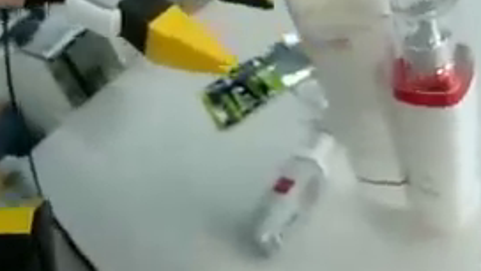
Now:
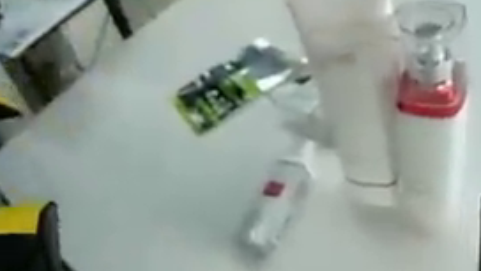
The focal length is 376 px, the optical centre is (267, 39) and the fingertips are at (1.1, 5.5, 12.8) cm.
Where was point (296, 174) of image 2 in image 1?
[307, 170]
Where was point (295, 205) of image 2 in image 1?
[305, 204]
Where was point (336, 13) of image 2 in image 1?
out of view
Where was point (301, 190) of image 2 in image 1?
[312, 188]
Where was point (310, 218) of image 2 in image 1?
[321, 218]
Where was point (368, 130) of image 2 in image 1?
[370, 121]
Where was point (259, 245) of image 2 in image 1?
[263, 243]
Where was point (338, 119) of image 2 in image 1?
[339, 110]
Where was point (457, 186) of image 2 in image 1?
[468, 183]
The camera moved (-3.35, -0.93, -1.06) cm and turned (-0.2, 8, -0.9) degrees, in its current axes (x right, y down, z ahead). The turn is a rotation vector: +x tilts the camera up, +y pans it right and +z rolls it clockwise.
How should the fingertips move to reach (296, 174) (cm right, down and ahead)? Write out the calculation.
Match in image 1: (307, 170)
Lens distortion: small
Without the rotation = (307, 170) rotated by (0.2, -8, 0.9) degrees = (252, 168)
Shift in x = 252 - 296 = -44 px
Pixels from centre = 252 - 267 = -15 px
Depth = (focal length * move right - pixels from centre * move ahead) / shift = (376 * (-3.35) - (-15) * (-1.06)) / (-44) = (-1259.6 - 15.9) / (-44) = -1275.5 / (-44) = 29.0 cm
Right of the camera: about 2.3 cm
Down from the camera: about 10.9 cm
Offset = (right, down, depth) - fingertips = (2.3, 10.9, 29.0) - (1.1, 5.5, 12.8) = (1.2, 5.4, 16.2) cm
If I closed now, would that point be between the fingertips? no
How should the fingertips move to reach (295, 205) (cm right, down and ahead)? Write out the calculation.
Match in image 1: (305, 204)
Lens distortion: large, but it mostly cancels out here
Without the rotation = (305, 204) rotated by (0.2, -8, 0.9) degrees = (250, 202)
Shift in x = 250 - 295 = -45 px
Pixels from centre = 250 - 267 = -17 px
Depth = (focal length * move right - pixels from centre * move ahead) / shift = (376 * (-3.35) - (-17) * (-1.06)) / (-45) = (-1259.6 - 18.02) / (-45) = -1277.62 / (-45) = 28.4 cm
Right of the camera: about 2.3 cm
Down from the camera: about 13.5 cm
Offset = (right, down, depth) - fingertips = (2.3, 13.5, 28.4) - (1.1, 5.5, 12.8) = (1.2, 8.0, 15.6) cm
If I closed now, would that point be between the fingertips? no
